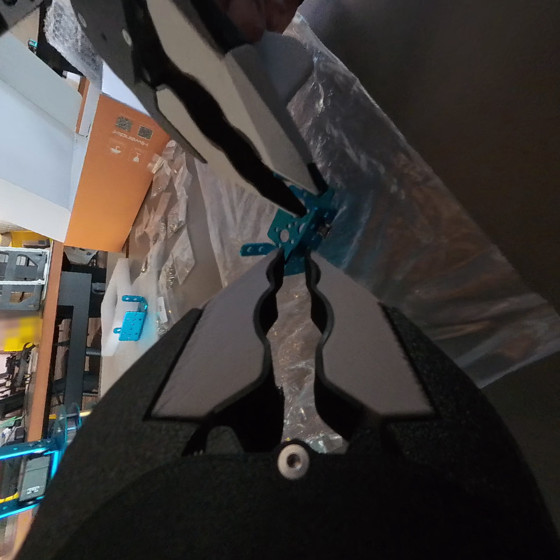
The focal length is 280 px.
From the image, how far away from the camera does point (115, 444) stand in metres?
0.060

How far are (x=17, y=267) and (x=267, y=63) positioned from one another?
151.4 cm

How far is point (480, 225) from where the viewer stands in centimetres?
10.6

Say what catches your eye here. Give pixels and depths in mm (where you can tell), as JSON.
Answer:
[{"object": "dark table", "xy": [507, 89], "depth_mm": 104}, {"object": "clear plastic bag", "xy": [416, 271]}, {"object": "blue perforated metal bracket assembly", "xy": [291, 232], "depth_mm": 151}, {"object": "orange box", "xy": [115, 176], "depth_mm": 434}]

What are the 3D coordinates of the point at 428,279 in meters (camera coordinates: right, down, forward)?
(0.065, 0.000, 0.118)

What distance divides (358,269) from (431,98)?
8.7cm

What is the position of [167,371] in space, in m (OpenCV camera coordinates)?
(-0.029, 0.024, 0.075)

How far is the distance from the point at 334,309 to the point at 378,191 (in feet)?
0.267

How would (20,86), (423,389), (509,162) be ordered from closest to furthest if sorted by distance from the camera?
(423,389) < (509,162) < (20,86)

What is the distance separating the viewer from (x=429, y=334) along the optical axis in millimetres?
115

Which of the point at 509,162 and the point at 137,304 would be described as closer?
the point at 509,162

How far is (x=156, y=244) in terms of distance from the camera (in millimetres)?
388

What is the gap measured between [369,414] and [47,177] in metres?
0.696

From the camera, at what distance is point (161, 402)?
0.068 meters

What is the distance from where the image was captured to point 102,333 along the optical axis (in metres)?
0.499

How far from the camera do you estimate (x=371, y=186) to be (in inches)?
5.76

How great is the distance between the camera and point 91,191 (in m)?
0.444

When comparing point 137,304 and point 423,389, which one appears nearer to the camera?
point 423,389
